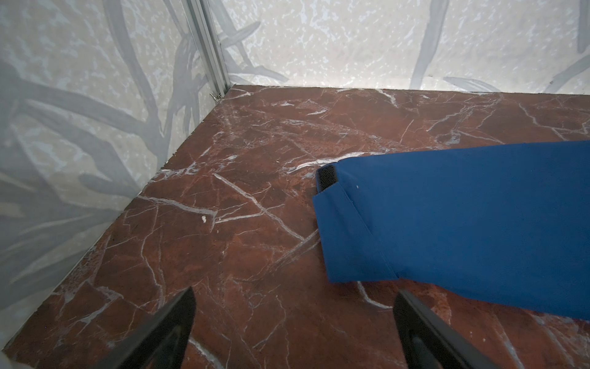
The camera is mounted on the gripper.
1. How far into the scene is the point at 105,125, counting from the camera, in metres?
around 0.263 metres
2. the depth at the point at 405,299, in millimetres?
around 85 millimetres
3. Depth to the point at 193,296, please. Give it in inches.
around 3.8 inches
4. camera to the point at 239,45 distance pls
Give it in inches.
around 15.8 inches
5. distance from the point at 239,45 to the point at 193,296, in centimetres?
around 43.4 centimetres
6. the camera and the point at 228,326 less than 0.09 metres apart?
no
